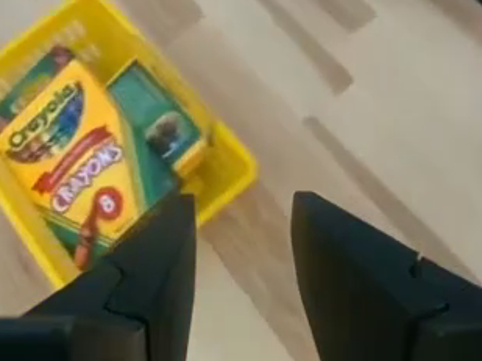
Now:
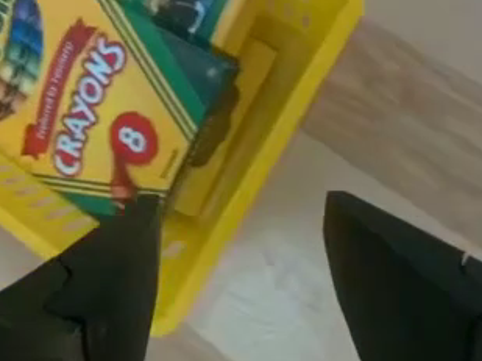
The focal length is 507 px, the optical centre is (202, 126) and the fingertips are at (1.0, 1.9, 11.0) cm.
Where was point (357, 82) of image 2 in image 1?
[246, 220]
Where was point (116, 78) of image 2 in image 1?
[111, 165]
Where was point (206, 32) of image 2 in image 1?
[171, 160]
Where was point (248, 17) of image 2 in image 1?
[196, 161]
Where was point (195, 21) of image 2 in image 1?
[168, 152]
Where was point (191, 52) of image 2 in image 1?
[159, 167]
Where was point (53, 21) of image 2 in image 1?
[89, 120]
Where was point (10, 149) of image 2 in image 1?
[26, 182]
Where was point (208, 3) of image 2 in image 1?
[178, 145]
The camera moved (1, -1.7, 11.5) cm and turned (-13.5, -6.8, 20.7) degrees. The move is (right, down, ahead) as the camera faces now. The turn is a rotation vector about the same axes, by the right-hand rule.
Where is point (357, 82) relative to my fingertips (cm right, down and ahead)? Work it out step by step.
Same point in image 1: (246, 220)
Lens distortion: small
With the camera's turn undone = (246, 220) rotated by (13.5, 6.8, -20.7) degrees = (315, 70)
Parallax in x = 315 - 357 = -42 px
Pixels from centre = 315 - 202 = 113 px
Depth = (focal length * move right - pixels from centre * move ahead) / parallax = (507 * 1 - 113 * 11.5) / (-42) = (507 - 1299.5) / (-42) = -792.5 / (-42) = 18.9 cm
Right of the camera = (x - centre x) * depth / focal length = (357 - 202) * 18.9 / 507 = 5.8 cm
Down from the camera = (y - centre y) * depth / focal length = (82 - 126) * 18.9 / 507 = -1.6 cm
From the fingertips = (right, down, depth) - fingertips = (5.8, -1.6, 18.9) - (1.0, 1.9, 11.0) = (4.8, -3.5, 7.9) cm
Between the fingers? no
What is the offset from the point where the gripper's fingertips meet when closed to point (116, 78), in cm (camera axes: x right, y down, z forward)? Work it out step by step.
Same point in image 1: (111, 165)
Lens distortion: small
With the camera's turn undone = (111, 165) rotated by (13.5, 6.8, -20.7) degrees = (169, 66)
Parallax in x = 169 - 116 = 53 px
Pixels from centre = 169 - 202 = -33 px
Depth = (focal length * move right - pixels from centre * move ahead) / parallax = (507 * 1 - (-33) * 11.5) / 53 = (507 - (-379.5)) / 53 = 886.5 / 53 = 16.7 cm
Right of the camera = (x - centre x) * depth / focal length = (116 - 202) * 16.7 / 507 = -2.8 cm
Down from the camera = (y - centre y) * depth / focal length = (78 - 126) * 16.7 / 507 = -1.6 cm
From the fingertips = (right, down, depth) - fingertips = (-2.8, -1.6, 16.7) - (1.0, 1.9, 11.0) = (-3.8, -3.5, 5.7) cm
Between the fingers? no
